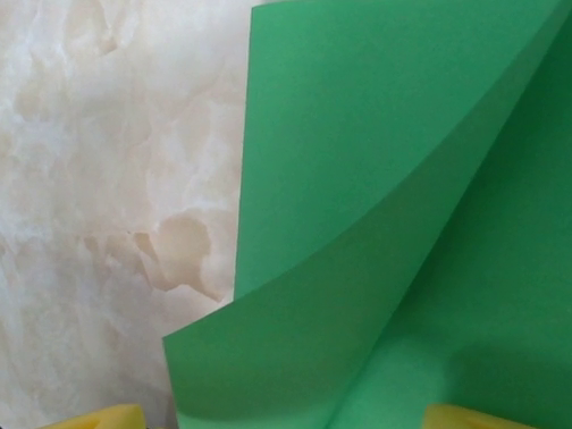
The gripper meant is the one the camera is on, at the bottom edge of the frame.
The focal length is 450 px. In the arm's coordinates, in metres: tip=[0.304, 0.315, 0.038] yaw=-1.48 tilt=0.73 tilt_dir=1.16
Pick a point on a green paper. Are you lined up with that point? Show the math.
Green paper: at (380, 101)
Spot straight below the gripper: (335, 392)
Offset right in the picture ≈ 0.008 m
Offset up in the picture ≈ 0.068 m
Picture right, in the arm's axes = (cos(yaw), sin(yaw)) = (cos(-1.48), sin(-1.48)) = (0.091, -0.996)
Picture up, in the arm's axes = (-sin(yaw), cos(yaw)) = (0.996, 0.091)
Move = offset right * picture right + offset up * picture up = 0.008 * (0.091, -0.996) + 0.068 * (0.996, 0.091) = (0.068, -0.002) m
New position = tip + move = (0.304, 0.315) + (0.068, -0.002) = (0.372, 0.313) m
Length of the move = sqrt(0.068^2 + (-0.002)^2) = 0.068 m
Lined up (within 0.02 m)? 0.068 >= 0.02, so no
